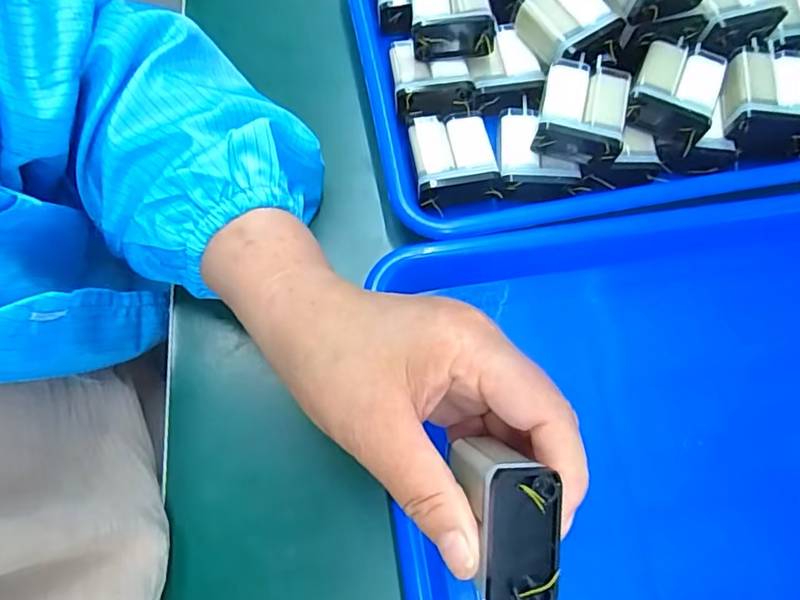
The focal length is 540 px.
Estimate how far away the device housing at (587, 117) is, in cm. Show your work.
Endpoints: (599, 56), (575, 163)
Actual size ≈ 6.3 cm
Size in the image = √((599 − 575)² + (163 − 56)²) = 110 px
Distance = focal length × actual size ÷ size in the image = 540 × 6.3 ÷ 110 = 30.9 cm
